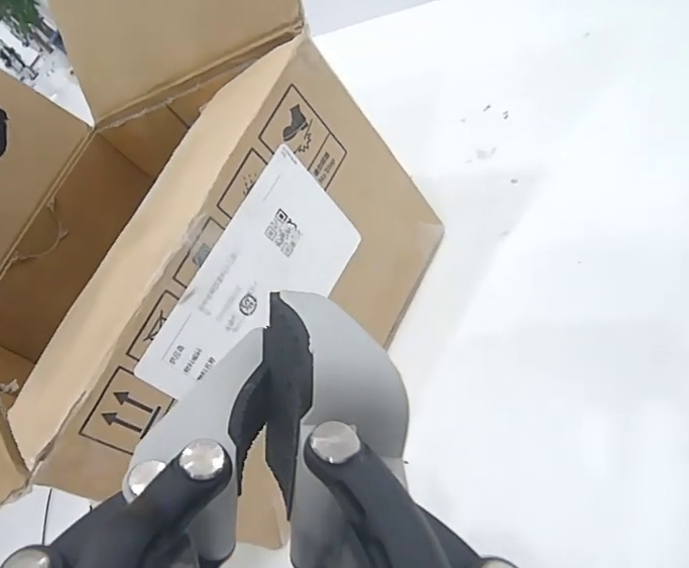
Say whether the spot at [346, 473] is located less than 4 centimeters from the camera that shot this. No.
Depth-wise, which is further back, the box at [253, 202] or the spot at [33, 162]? The spot at [33, 162].
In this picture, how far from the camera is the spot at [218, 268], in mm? 213 millimeters.
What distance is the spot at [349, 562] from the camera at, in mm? 75 millimeters.
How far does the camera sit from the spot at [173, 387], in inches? 8.1 inches.
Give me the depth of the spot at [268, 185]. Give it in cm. 22.4 centimeters.
